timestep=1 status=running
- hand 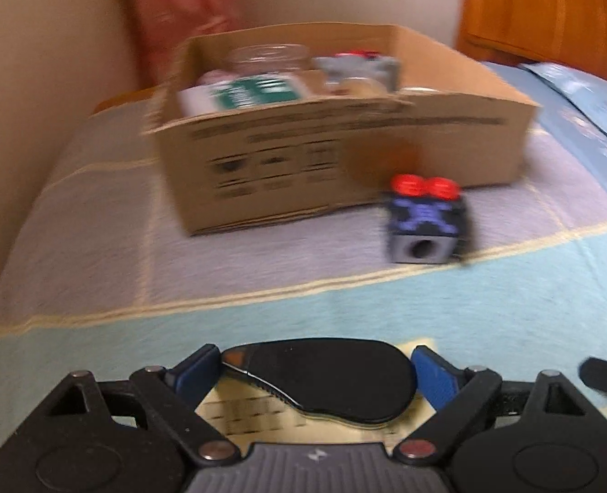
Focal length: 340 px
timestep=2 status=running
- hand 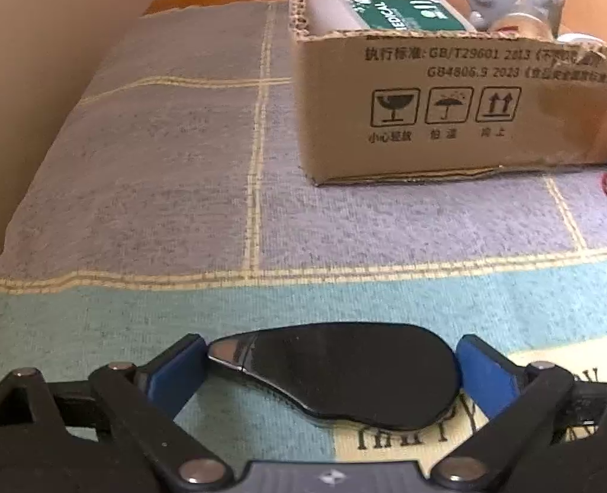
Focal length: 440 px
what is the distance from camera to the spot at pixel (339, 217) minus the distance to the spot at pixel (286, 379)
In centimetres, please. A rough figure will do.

by 6 centimetres

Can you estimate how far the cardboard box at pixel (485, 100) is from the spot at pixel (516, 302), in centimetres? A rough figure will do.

Straight line: 9 centimetres.

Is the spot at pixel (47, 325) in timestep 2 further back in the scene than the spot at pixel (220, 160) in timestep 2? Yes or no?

no

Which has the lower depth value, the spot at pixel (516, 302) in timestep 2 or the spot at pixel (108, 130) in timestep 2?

The closer one is the spot at pixel (516, 302) in timestep 2.

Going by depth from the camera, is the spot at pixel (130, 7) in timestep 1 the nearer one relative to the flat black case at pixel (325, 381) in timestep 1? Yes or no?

no

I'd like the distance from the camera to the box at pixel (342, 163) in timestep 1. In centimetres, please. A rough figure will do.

Maybe 19 centimetres.

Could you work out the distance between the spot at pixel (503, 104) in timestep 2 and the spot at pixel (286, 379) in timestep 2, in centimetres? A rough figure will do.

About 14 centimetres, straight-line.

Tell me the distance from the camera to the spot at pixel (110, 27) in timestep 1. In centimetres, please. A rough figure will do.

The camera is 48 centimetres from the spot at pixel (110, 27) in timestep 1.

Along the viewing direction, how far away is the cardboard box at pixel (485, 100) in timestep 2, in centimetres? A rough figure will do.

Maybe 17 centimetres.

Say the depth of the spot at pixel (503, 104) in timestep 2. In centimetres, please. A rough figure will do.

Estimated at 17 centimetres.

